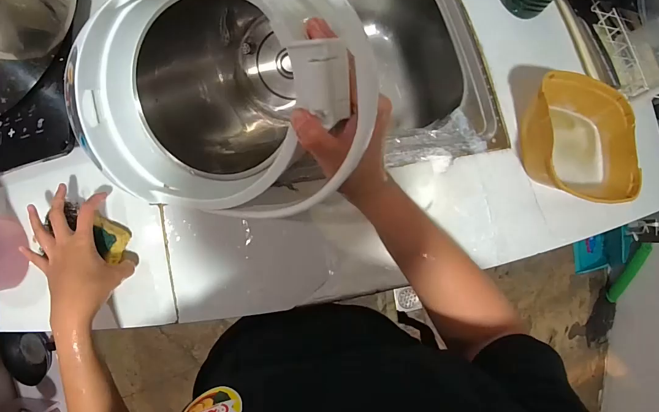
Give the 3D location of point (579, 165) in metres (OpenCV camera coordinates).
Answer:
(0.371, -0.057, 0.462)

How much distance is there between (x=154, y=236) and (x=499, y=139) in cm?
45.7

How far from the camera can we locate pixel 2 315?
1.233 ft

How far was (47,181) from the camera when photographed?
15.86 inches

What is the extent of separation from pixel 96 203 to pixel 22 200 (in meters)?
0.161

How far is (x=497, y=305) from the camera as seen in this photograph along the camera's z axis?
1.029ft

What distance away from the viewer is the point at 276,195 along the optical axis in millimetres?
439

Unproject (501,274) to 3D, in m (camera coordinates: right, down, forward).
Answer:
(0.682, 0.261, 1.353)

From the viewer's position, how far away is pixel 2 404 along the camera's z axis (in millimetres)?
861

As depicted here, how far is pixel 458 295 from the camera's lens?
316 millimetres

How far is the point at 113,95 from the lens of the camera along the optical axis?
1.034 ft

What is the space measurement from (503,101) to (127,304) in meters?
0.560

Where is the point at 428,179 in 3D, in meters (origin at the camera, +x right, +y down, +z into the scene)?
(0.123, -0.032, 0.451)

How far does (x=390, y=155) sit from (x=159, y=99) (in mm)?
275

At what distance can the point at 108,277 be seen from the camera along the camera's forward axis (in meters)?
0.339

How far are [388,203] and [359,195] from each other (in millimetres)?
25

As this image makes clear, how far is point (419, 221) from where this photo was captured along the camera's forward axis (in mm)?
319
